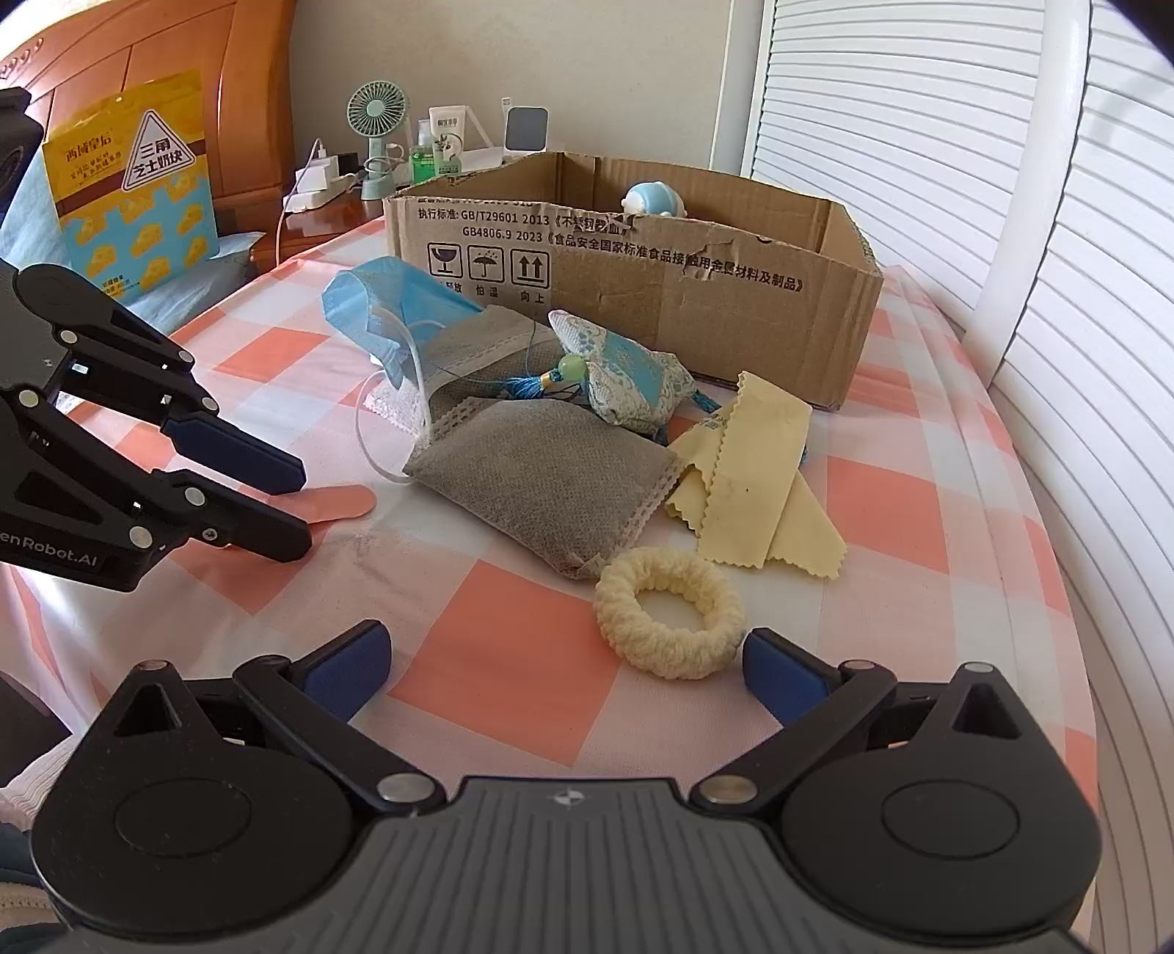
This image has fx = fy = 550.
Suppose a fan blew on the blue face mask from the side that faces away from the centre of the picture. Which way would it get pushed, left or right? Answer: right
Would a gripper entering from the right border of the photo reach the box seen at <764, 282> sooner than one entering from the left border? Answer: yes
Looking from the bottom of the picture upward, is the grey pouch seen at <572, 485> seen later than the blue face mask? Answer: no
